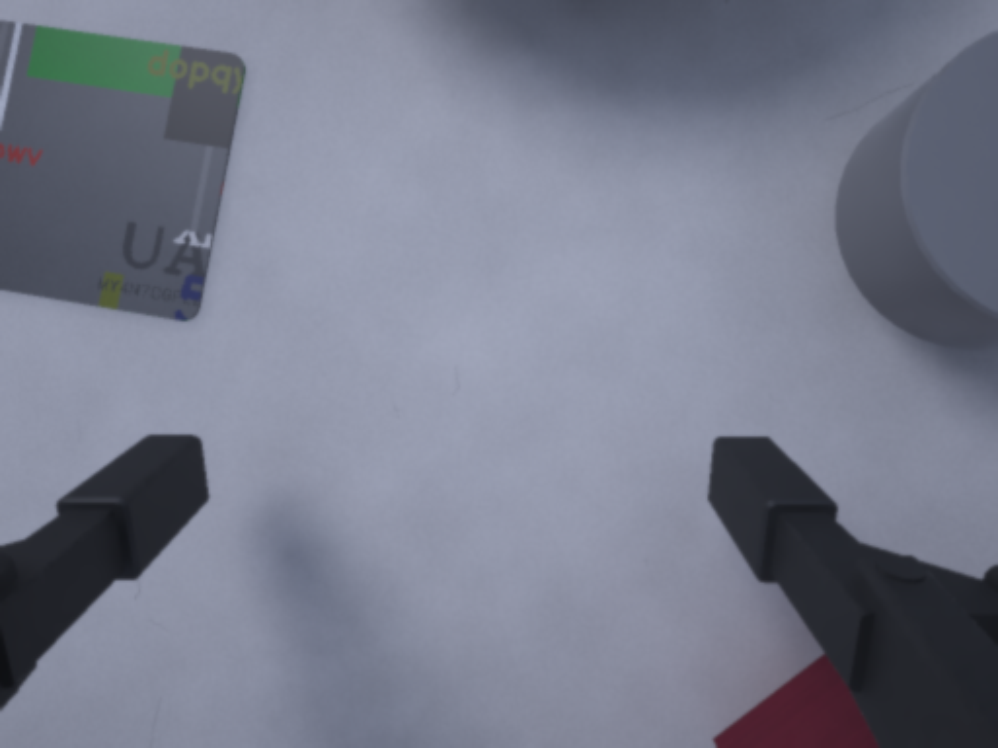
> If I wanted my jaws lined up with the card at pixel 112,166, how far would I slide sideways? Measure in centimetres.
left 7.0 cm
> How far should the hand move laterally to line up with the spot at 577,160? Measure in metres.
right 0.022 m
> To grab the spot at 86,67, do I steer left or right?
left
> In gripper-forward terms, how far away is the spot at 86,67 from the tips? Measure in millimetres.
44 mm
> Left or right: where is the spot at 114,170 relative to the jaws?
left
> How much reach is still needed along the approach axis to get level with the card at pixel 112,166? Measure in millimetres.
37 mm
